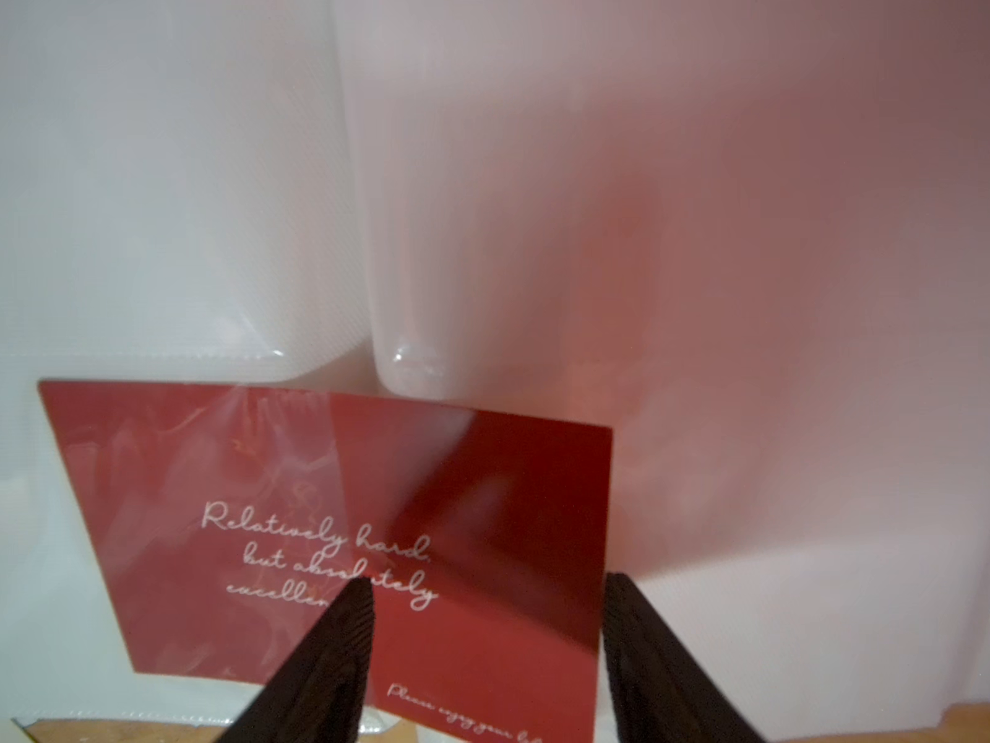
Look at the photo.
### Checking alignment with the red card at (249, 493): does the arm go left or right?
left

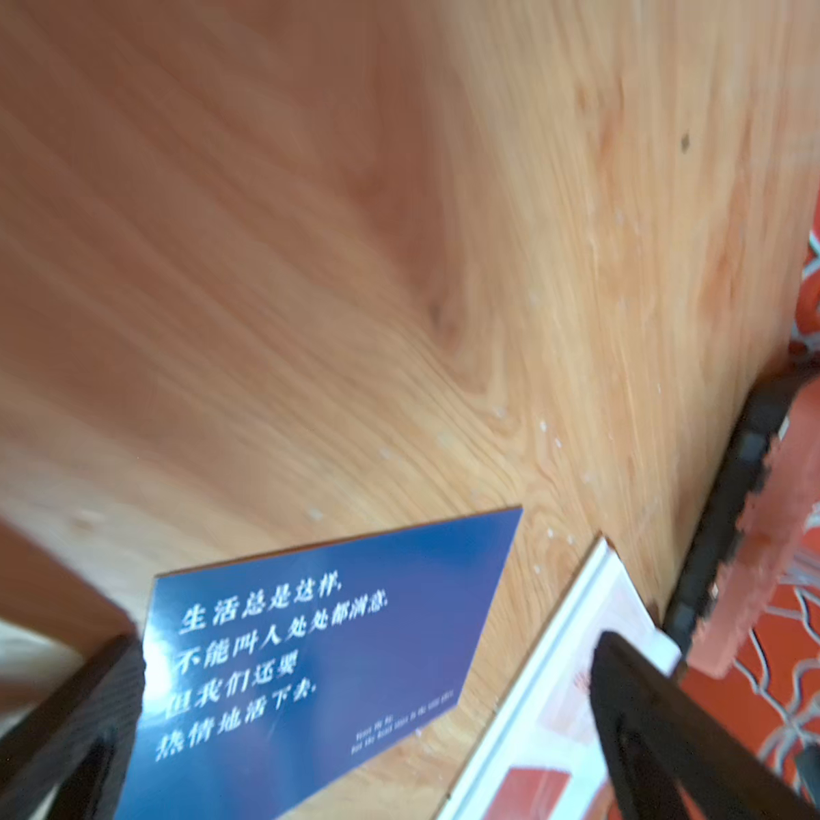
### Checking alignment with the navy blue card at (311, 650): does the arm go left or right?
left

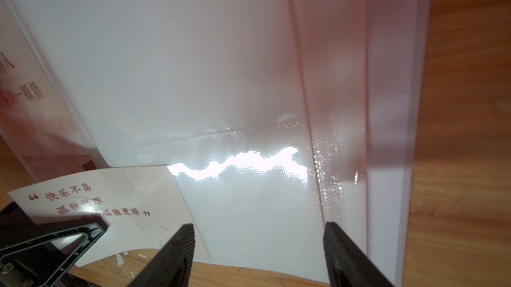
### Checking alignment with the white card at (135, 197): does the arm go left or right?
left

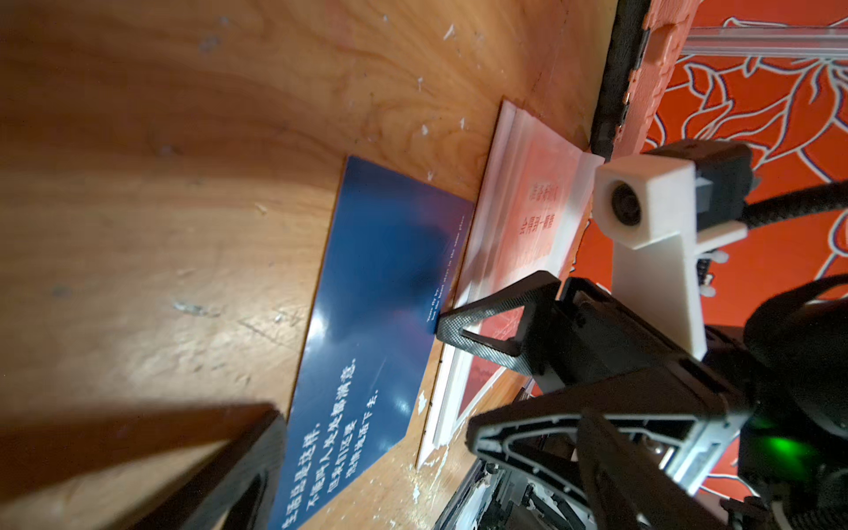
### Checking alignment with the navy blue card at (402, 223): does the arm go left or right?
left

